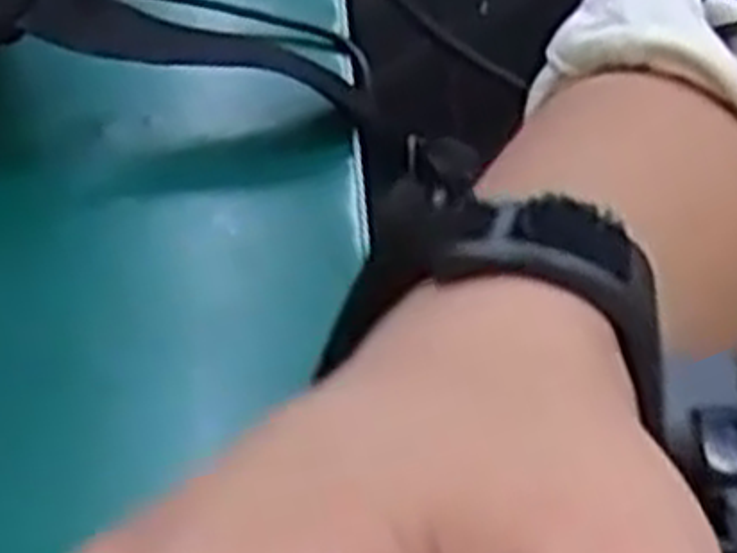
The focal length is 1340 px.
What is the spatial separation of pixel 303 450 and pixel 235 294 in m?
0.22

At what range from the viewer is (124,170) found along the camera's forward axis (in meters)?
0.41

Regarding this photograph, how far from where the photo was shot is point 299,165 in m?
0.41

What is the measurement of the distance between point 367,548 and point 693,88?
0.21m

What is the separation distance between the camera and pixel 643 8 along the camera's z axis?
1.098 feet

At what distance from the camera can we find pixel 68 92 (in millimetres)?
409

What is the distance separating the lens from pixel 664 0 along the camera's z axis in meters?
0.34

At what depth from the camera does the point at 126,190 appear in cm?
40.3

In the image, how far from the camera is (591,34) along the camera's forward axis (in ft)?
1.09

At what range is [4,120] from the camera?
0.41 m

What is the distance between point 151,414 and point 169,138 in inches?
4.78

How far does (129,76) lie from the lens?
39.7cm

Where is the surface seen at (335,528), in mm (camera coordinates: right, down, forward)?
(-3, 25, 132)

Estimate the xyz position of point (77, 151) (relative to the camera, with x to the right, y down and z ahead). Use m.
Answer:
(-0.090, -0.039, 0.407)

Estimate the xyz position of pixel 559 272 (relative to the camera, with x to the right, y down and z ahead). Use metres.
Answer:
(0.026, 0.000, 0.194)
